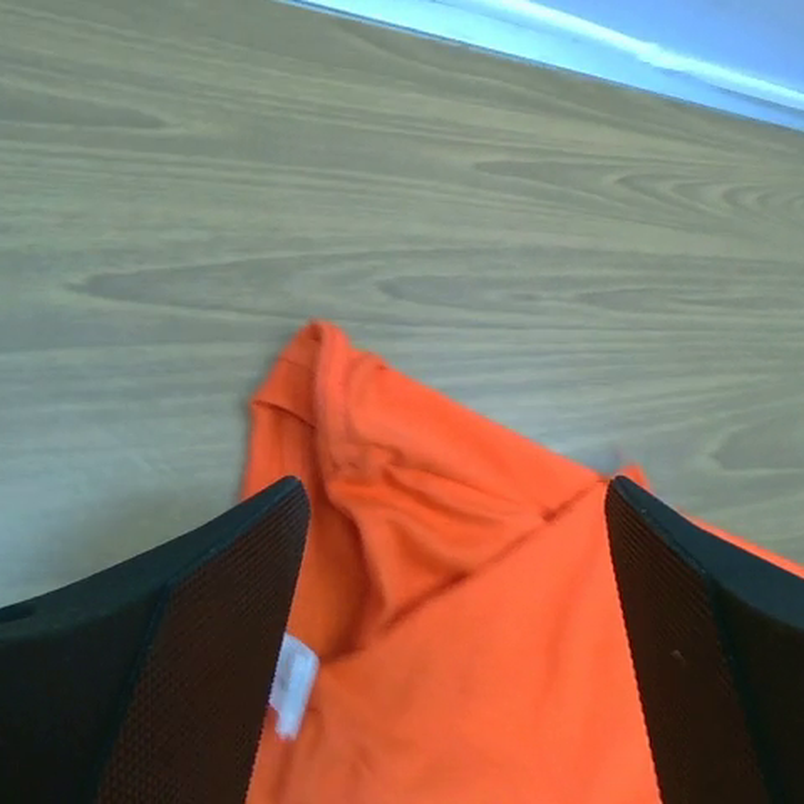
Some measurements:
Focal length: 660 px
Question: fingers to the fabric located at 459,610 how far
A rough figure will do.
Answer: Approx. 6 inches.

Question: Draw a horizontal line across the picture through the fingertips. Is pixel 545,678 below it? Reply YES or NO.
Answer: YES.

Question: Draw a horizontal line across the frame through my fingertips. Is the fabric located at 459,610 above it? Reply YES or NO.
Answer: NO.

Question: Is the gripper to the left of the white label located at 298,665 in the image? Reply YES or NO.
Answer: NO.

